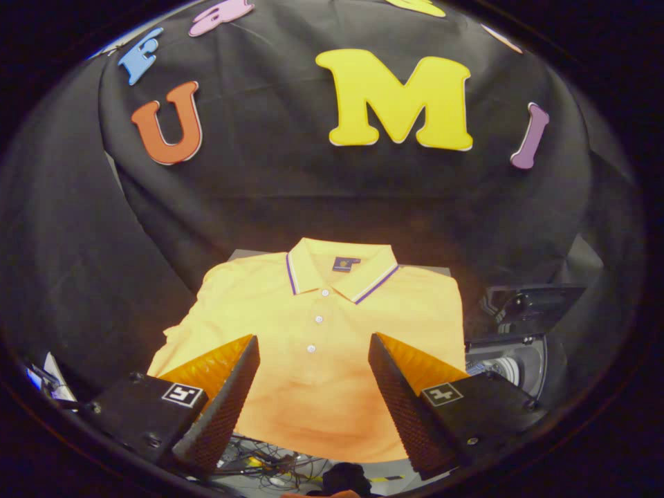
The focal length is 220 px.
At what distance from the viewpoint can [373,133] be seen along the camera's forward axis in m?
0.486

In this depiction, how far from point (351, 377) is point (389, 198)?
0.581 m

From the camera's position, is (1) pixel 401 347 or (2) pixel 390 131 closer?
(1) pixel 401 347

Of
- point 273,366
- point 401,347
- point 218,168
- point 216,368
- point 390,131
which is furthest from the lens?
point 218,168

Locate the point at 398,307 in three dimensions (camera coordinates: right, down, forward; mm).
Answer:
(77, 77, 243)

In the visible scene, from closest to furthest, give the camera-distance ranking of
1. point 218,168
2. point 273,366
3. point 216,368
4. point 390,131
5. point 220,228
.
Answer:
point 216,368, point 273,366, point 390,131, point 218,168, point 220,228

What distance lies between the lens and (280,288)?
27.1cm

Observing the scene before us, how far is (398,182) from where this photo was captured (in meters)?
0.598

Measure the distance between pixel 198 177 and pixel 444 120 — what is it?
792 millimetres

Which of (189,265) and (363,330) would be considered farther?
(189,265)

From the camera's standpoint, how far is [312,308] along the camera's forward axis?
0.247 m

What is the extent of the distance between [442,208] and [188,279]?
1197mm

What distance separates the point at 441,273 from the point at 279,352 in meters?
0.246

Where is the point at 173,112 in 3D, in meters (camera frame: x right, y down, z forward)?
(-0.503, -0.522, 0.438)

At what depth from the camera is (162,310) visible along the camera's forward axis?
78.6 cm

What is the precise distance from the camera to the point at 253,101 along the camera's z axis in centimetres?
43.9

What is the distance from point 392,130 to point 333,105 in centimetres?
16.3

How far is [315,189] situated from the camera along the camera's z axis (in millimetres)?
649

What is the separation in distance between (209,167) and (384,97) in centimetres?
58.1

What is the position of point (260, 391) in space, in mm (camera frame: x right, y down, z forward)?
(-67, 160, 165)

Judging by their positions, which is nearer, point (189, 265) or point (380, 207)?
point (380, 207)

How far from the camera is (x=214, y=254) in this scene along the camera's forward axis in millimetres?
909

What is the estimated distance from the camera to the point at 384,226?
28.31 inches
